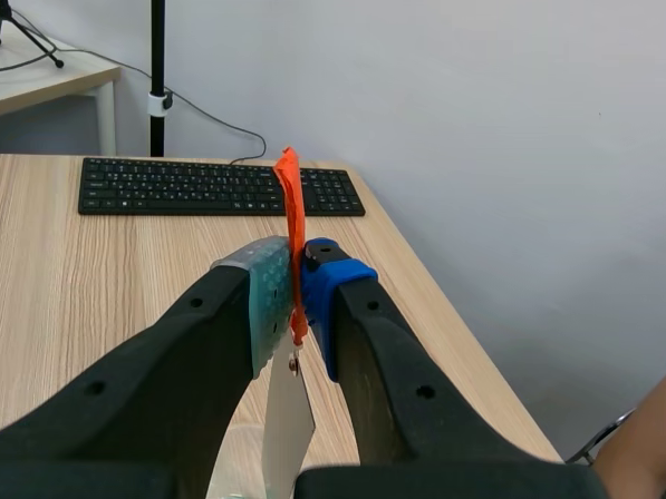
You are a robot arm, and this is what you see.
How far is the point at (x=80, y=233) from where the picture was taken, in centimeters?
54.3 cm.
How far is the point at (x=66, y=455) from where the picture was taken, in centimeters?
5.3 cm.
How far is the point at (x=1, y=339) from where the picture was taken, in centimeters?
41.7 cm.
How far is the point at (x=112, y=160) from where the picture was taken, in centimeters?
63.6 cm.
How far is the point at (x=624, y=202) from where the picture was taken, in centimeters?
70.2 cm.
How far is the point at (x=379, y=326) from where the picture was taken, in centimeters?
8.3 cm.
